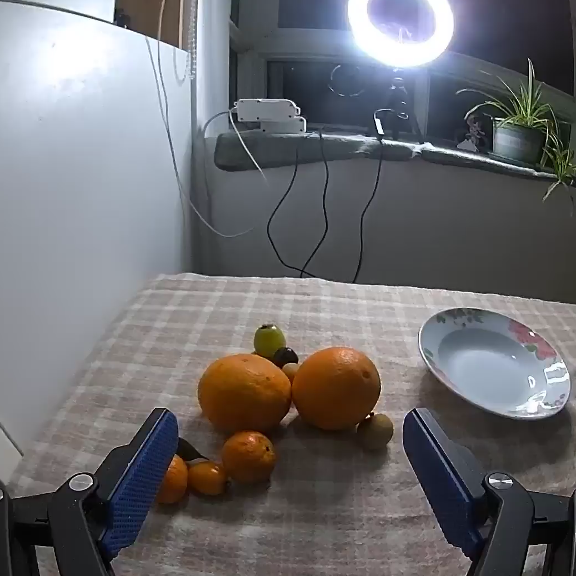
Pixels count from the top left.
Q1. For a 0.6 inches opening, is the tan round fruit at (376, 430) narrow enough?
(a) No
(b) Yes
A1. a

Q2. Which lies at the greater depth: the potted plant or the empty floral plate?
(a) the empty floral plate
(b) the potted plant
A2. b

